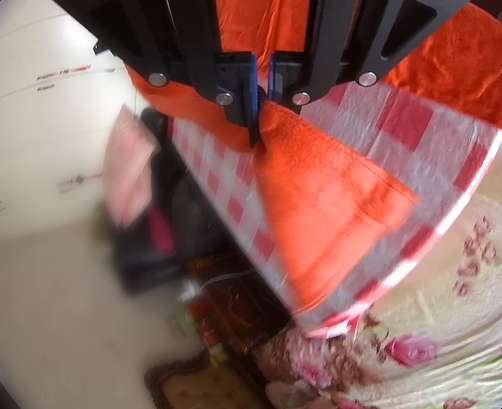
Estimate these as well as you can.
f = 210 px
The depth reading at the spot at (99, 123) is 110.3 cm.
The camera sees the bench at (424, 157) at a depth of 18.4 cm.
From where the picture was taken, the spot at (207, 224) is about 98.2 cm away.
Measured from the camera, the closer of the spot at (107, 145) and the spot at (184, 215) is the spot at (184, 215).
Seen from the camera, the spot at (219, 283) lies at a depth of 105.4 cm.
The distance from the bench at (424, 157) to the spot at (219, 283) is 104.5 cm.
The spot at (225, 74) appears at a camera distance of 6.7 cm.
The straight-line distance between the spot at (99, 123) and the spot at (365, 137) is 150.1 cm.
